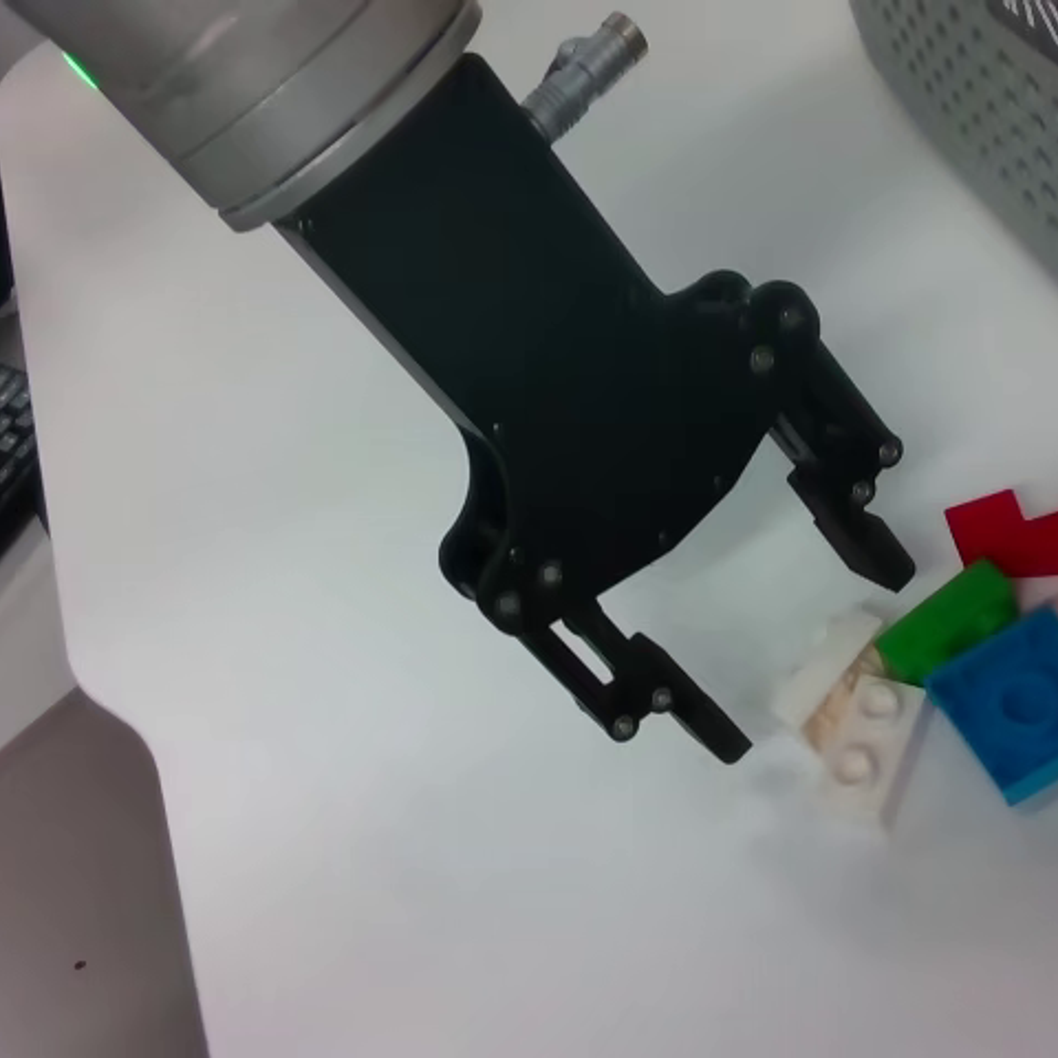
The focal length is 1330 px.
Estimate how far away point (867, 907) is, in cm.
28.3
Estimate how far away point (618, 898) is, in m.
0.307
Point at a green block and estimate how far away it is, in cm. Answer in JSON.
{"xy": [973, 605], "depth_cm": 29.5}
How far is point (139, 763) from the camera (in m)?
0.793
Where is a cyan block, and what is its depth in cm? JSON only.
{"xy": [1037, 710], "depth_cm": 27.8}
